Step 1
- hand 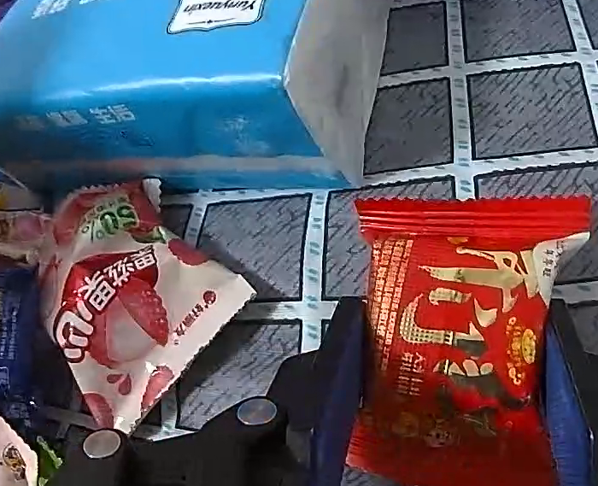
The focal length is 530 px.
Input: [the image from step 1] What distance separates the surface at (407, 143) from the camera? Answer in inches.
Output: about 6.1 inches
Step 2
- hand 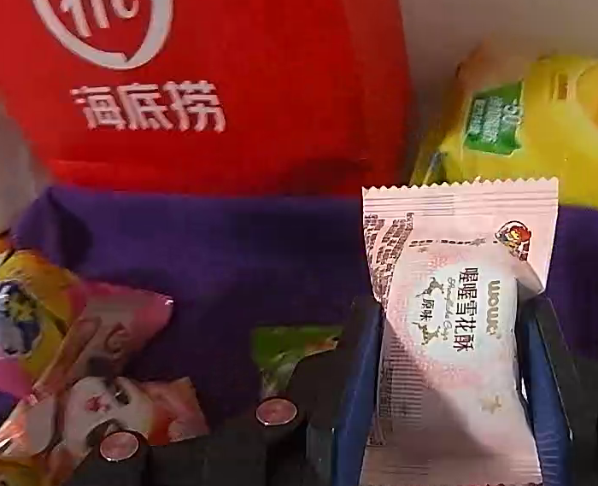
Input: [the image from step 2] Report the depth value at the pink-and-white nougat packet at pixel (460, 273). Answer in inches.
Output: about 4.4 inches
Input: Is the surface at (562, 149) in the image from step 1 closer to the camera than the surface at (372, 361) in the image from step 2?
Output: no
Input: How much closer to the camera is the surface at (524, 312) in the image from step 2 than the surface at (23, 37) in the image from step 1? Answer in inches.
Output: 2.3 inches
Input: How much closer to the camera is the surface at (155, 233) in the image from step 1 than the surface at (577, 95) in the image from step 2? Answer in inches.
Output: 2.9 inches
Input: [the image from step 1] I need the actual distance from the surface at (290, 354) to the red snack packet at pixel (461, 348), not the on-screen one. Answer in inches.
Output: about 2.1 inches
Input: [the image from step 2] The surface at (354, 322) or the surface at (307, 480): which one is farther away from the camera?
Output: the surface at (354, 322)
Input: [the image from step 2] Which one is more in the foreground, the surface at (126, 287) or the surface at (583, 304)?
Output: the surface at (583, 304)
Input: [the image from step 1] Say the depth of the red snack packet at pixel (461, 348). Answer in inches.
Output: about 3.9 inches
